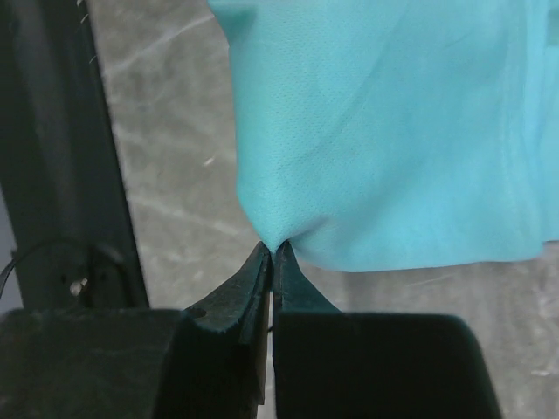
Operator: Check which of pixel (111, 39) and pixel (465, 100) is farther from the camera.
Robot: pixel (111, 39)
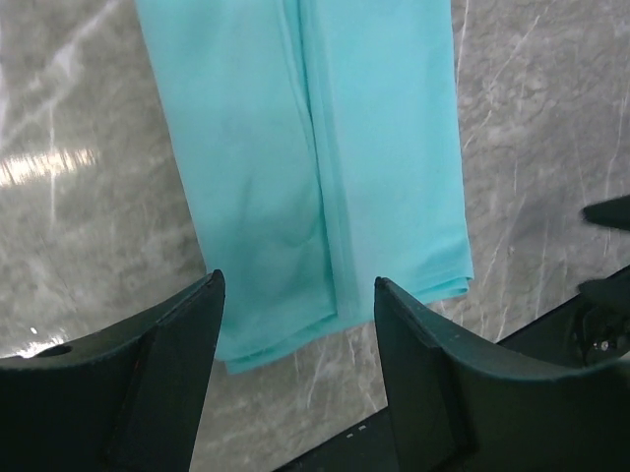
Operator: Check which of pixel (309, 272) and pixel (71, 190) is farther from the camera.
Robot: pixel (309, 272)
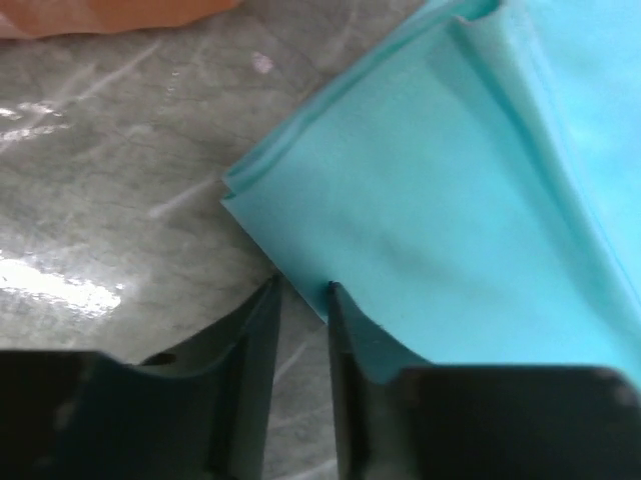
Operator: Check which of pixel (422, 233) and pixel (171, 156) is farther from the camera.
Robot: pixel (422, 233)
